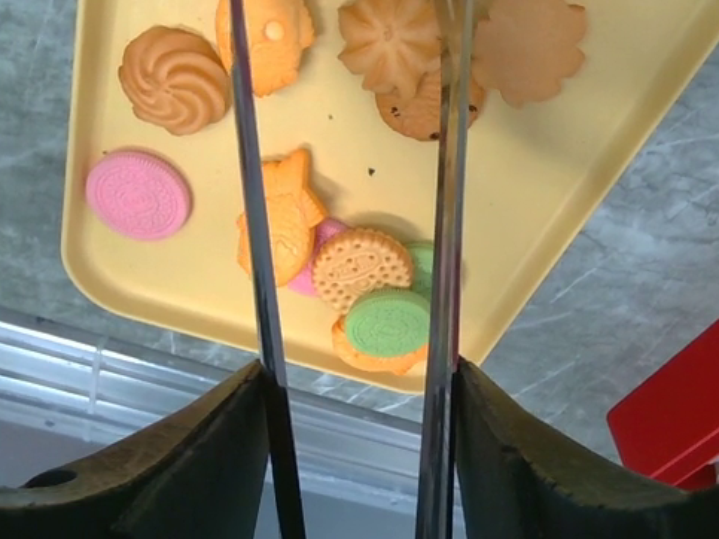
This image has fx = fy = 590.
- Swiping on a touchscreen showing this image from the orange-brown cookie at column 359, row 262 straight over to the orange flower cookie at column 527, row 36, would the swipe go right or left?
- right
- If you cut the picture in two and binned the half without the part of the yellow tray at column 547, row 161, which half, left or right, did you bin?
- left
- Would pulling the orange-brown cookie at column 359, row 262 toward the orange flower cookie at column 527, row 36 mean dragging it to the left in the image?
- no
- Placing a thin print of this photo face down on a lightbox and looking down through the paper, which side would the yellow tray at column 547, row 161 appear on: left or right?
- left
